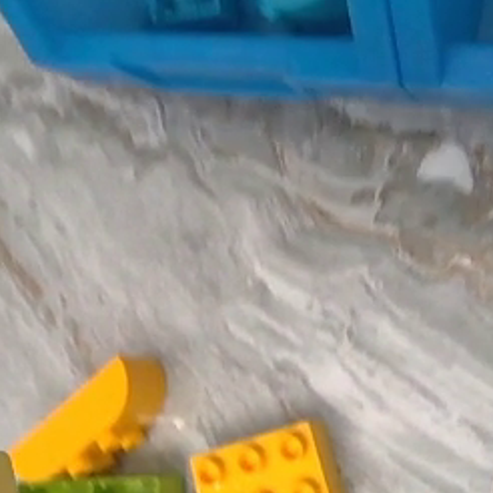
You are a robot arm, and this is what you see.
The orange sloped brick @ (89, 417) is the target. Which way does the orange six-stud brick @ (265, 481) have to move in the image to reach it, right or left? Left.
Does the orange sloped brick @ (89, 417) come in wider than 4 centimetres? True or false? False.
